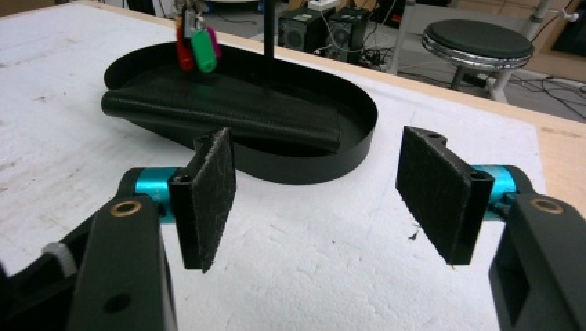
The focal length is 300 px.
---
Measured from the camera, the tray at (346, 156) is 24 centimetres away.
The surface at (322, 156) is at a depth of 22 centimetres.
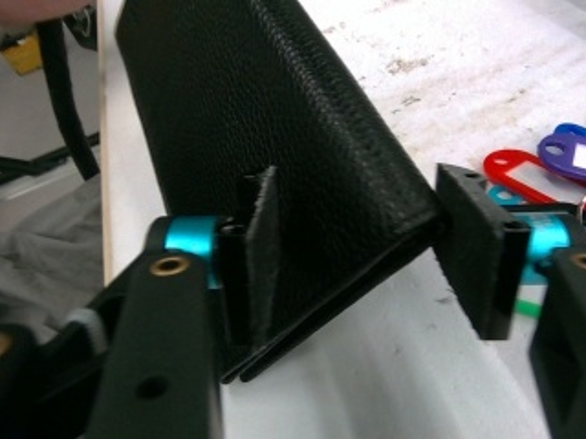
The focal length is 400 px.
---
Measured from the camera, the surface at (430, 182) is 16 centimetres away.
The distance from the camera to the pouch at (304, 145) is 11 centimetres.
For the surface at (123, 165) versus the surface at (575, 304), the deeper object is the surface at (123, 165).
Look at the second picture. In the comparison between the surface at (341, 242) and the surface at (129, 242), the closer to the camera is the surface at (341, 242).
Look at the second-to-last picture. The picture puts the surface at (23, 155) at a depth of 26 centimetres.
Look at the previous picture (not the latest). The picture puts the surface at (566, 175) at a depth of 28 centimetres.
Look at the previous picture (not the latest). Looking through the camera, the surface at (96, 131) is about 28 centimetres away.
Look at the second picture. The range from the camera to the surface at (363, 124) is 11 centimetres.
